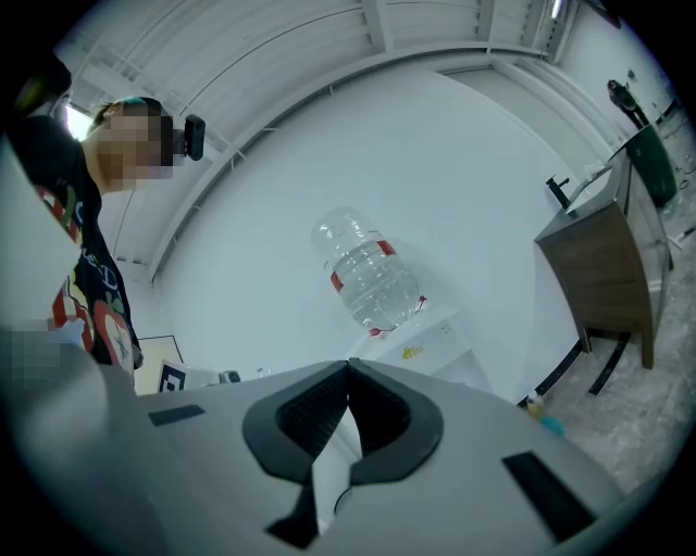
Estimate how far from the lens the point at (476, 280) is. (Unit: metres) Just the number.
0.631
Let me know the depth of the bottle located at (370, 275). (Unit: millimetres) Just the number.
479
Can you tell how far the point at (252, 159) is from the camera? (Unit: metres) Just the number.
1.151
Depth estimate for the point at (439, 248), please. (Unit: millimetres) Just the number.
693
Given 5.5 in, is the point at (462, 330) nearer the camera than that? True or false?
false
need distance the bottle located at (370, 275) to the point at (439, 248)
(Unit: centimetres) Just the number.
43.4
